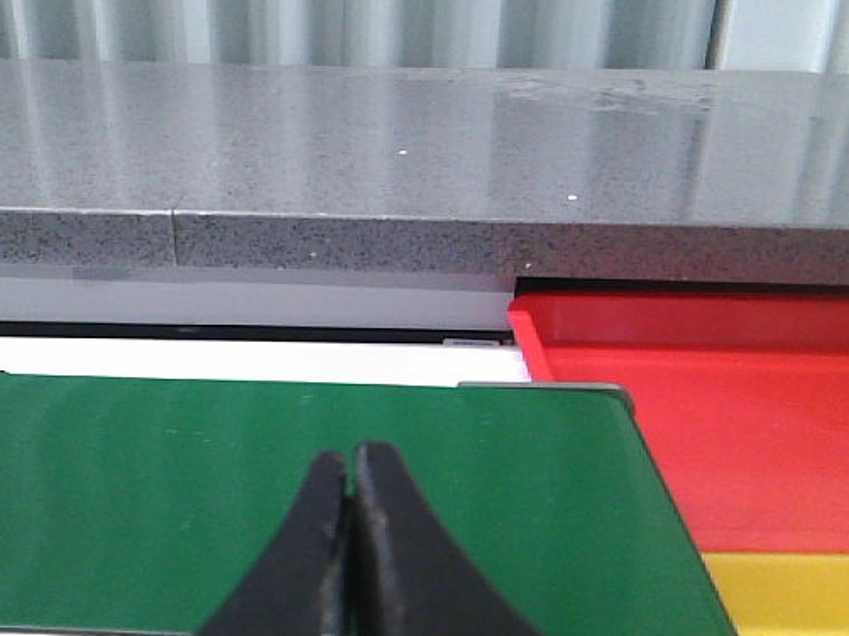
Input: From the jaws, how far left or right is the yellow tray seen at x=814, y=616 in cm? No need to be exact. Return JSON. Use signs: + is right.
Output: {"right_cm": 18}
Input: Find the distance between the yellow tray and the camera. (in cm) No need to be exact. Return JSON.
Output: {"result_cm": 34}
